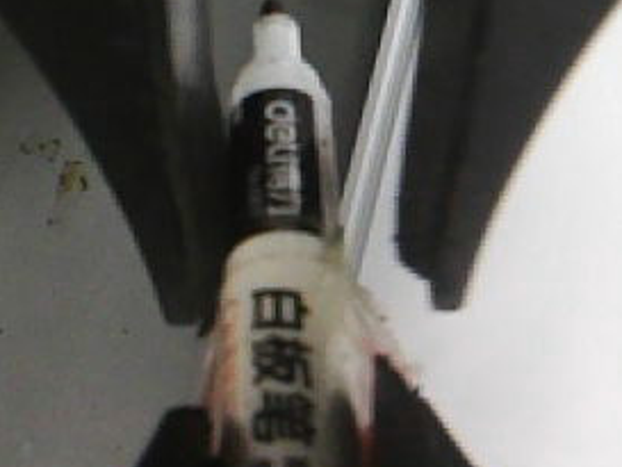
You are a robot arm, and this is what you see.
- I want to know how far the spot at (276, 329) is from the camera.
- Approximately 0.13 meters.
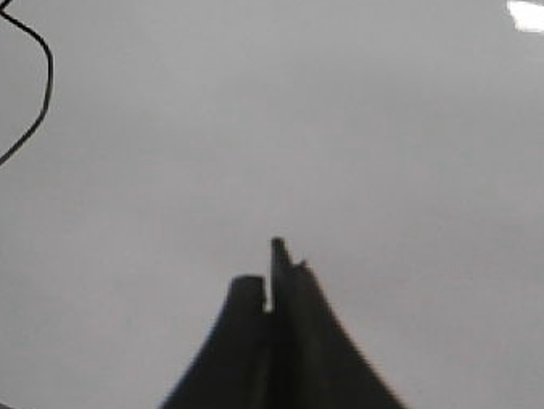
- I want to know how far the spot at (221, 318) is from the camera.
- Approximately 0.10 meters.
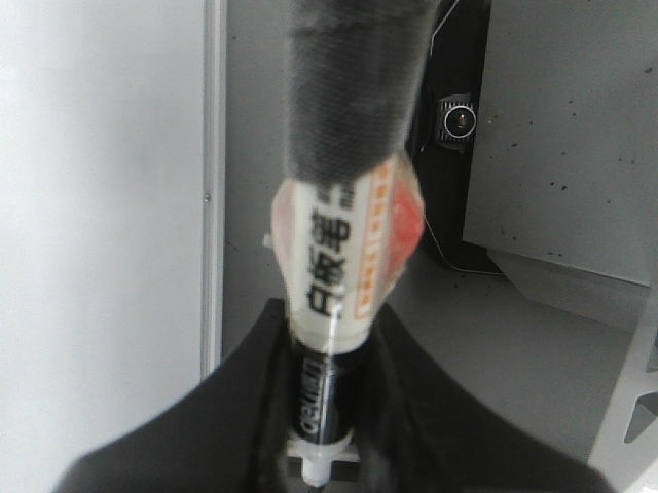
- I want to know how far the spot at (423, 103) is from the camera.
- Approximately 0.94 meters.
